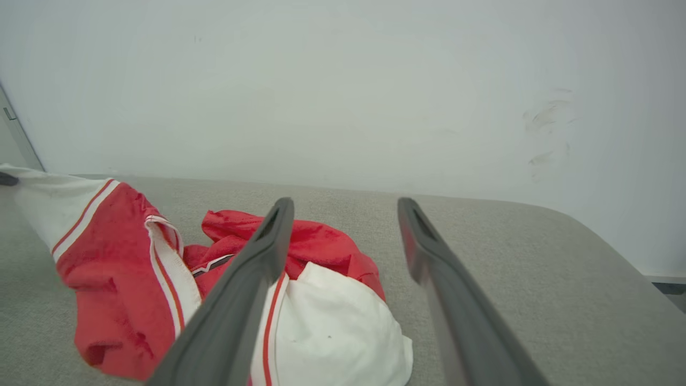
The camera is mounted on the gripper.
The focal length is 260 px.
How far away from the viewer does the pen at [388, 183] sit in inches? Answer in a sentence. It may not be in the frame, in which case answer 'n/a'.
n/a
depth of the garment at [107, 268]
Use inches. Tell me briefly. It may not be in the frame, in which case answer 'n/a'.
8.8in from the camera.
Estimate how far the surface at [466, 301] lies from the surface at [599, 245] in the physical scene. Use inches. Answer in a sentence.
They're about 16.9in apart.
